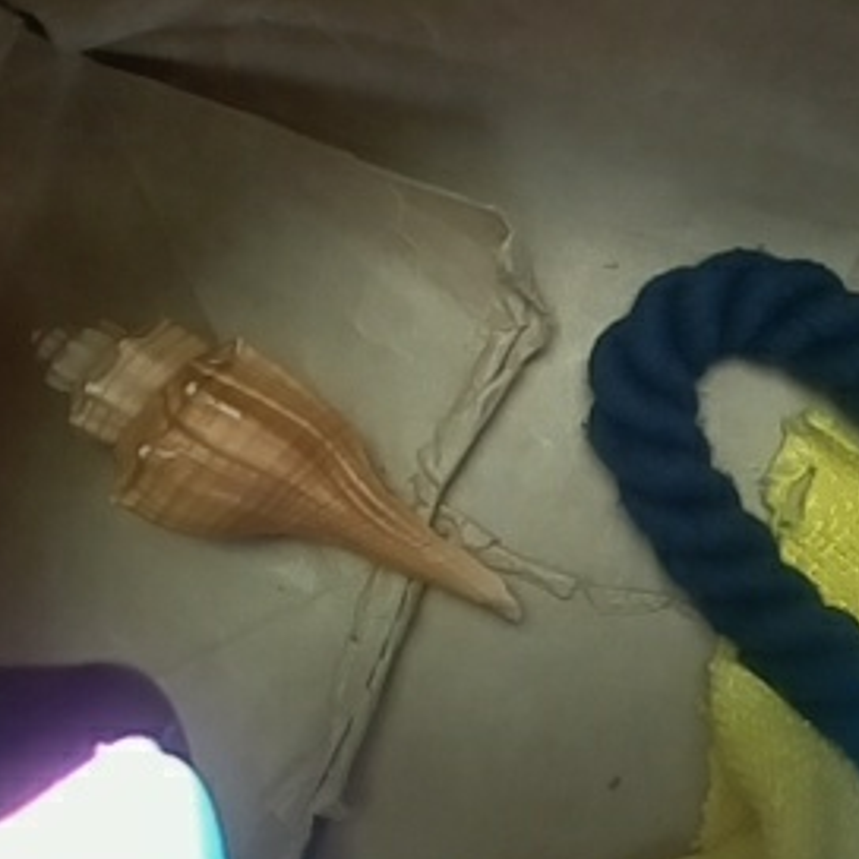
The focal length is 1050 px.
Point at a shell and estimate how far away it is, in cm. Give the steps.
Location: (257, 453)
Edges: (263, 538), (304, 386)
Span in pixels = √((304 − 263)² + (538 − 386)²) = 157 px
True span ≈ 2.6 cm
Depth = focal length × true span ÷ span in pixels = 1050 × 2.6 ÷ 157 = 17.4 cm
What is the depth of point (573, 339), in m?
0.185
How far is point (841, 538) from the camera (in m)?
0.171
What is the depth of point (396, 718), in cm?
17.8
